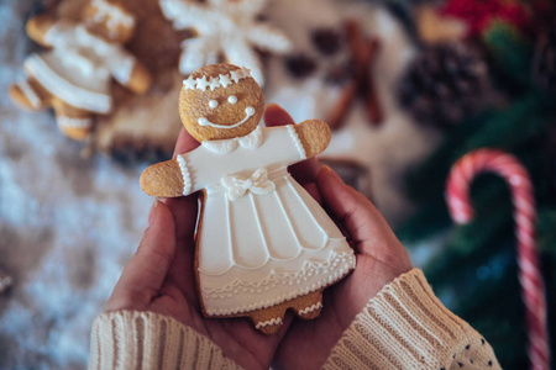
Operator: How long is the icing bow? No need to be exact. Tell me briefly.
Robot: Physically, the icing bow is about 2 cm in length.
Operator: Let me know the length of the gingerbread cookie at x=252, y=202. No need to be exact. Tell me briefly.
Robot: The longest side of the gingerbread cookie at x=252, y=202 is approximately 13 cm.
